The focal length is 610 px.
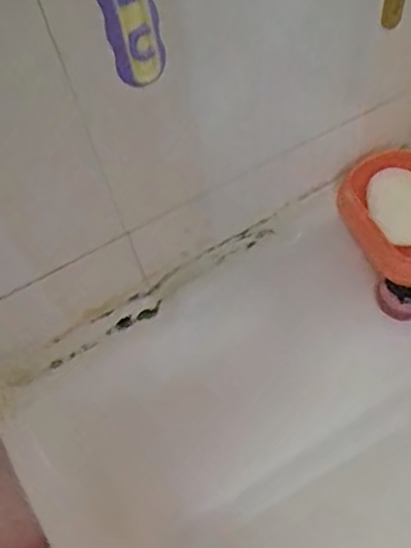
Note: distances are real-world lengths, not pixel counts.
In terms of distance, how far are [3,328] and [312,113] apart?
11.82 inches

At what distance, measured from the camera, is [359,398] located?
1.813ft

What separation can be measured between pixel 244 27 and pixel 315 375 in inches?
12.06

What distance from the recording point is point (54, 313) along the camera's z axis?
0.518m

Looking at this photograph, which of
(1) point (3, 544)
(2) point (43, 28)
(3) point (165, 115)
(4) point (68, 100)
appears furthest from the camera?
(1) point (3, 544)

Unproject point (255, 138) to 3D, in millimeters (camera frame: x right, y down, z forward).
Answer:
(40, -104, 483)

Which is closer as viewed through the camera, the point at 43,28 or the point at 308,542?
the point at 43,28

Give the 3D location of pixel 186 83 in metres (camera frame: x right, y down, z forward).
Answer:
(-0.011, -0.123, 0.413)

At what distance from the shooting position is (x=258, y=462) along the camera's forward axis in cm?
54.0

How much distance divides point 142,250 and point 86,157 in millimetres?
119

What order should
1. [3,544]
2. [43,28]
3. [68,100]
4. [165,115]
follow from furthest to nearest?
[3,544]
[165,115]
[68,100]
[43,28]

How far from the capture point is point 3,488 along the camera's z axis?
31.38 inches

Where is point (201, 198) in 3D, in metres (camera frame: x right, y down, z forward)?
(-0.003, -0.060, 0.503)

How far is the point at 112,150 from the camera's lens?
1.373 feet

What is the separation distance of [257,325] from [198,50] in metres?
0.260

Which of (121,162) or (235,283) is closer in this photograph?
(121,162)

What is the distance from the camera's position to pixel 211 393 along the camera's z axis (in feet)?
1.814

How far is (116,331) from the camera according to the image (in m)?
0.566

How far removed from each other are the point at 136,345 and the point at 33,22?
0.987 feet

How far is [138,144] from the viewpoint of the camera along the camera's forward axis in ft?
1.405

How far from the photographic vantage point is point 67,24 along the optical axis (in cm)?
33.4

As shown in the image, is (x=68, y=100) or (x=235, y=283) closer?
(x=68, y=100)

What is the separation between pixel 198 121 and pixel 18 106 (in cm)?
13.5
